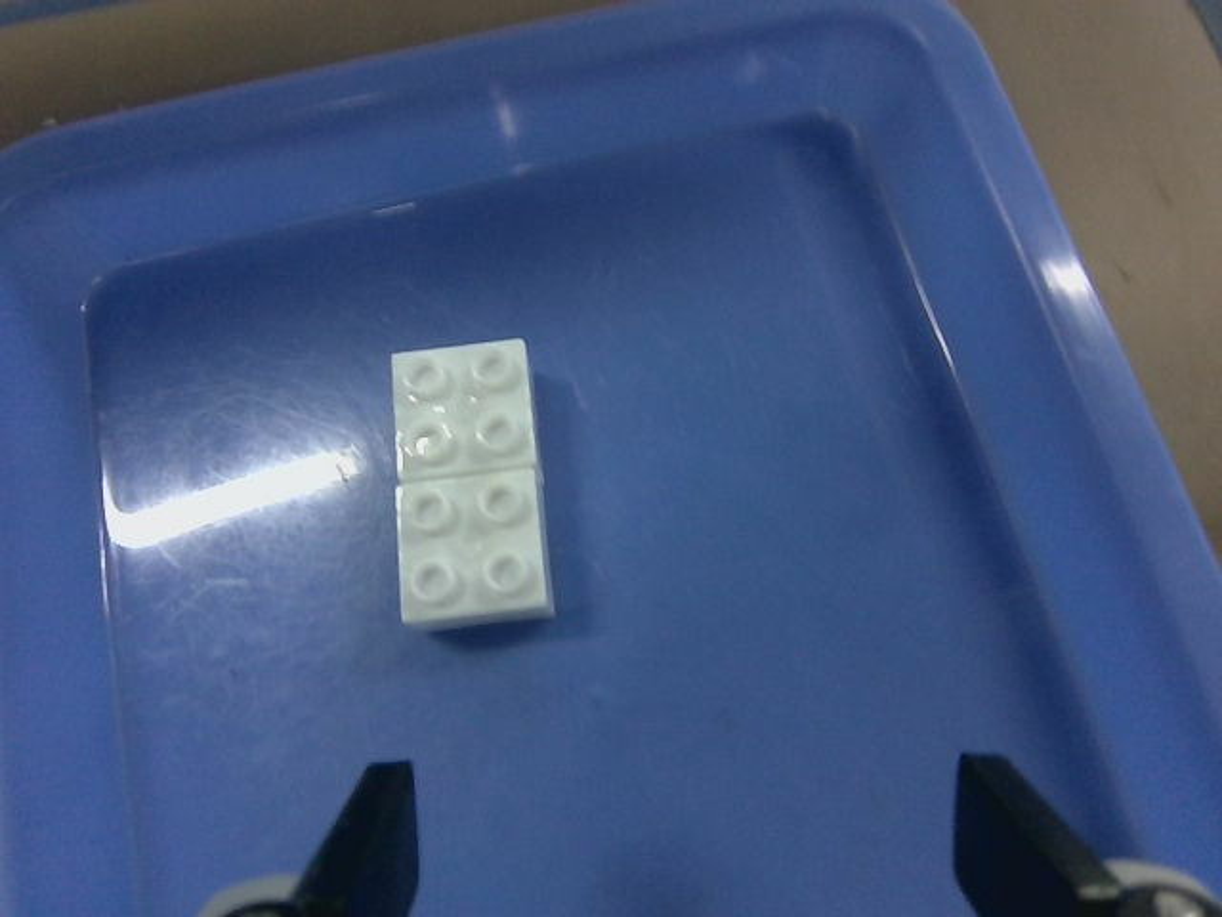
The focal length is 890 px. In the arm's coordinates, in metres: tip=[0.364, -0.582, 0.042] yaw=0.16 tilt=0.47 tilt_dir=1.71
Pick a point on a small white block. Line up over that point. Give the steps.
Small white block: pixel (472, 545)
Where the gripper would land: (667, 780)
Error right in the image: about -0.043 m
Error up in the image: about 0.049 m
Image right, in the arm's axes = (cos(yaw), sin(yaw)) = (cos(0.16), sin(0.16)) = (0.987, 0.159)
Image up, in the arm's axes = (-sin(yaw), cos(yaw)) = (-0.159, 0.987)
Move = error right * image right + error up * image up = -0.043 * (0.987, 0.159) + 0.049 * (-0.159, 0.987) = (-0.050, 0.042) m
Target = tip + move = (0.364, -0.582) + (-0.050, 0.042) = (0.314, -0.540) m
Length of the move = sqrt((-0.050)^2 + 0.042^2) = 0.065 m
Lined up before moving (within 0.02 m)? 0.065 >= 0.02, so no
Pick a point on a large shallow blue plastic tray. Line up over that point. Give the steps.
Large shallow blue plastic tray: pixel (875, 533)
Where the gripper would land: (667, 780)
Error right in the image: about 0.052 m
Error up in the image: about 0.055 m
Image right, in the arm's axes = (cos(yaw), sin(yaw)) = (cos(0.16), sin(0.16)) = (0.987, 0.159)
Image up, in the arm's axes = (-sin(yaw), cos(yaw)) = (-0.159, 0.987)
Move = error right * image right + error up * image up = 0.052 * (0.987, 0.159) + 0.055 * (-0.159, 0.987) = (0.043, 0.063) m
Target = tip + move = (0.364, -0.582) + (0.043, 0.063) = (0.407, -0.519) m
Length of the move = sqrt(0.043^2 + 0.063^2) = 0.076 m
Lined up before moving (within 0.02 m)? 0.076 >= 0.02, so no
